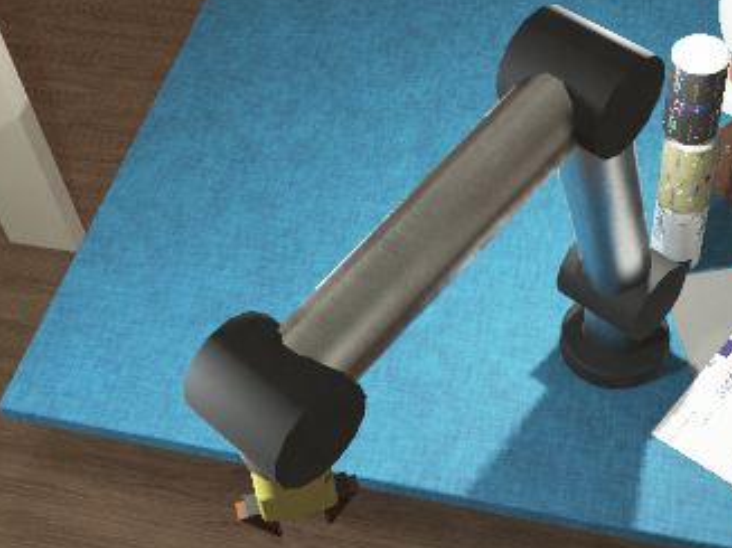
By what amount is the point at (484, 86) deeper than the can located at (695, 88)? 0.52 m
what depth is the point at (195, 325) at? 1.71 m
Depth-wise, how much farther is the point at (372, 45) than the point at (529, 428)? 0.47 m
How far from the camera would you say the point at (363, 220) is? 1.80 m
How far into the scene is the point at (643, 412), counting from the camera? 1.56 m
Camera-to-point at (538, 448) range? 1.54 m
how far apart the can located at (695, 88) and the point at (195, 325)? 0.73 m
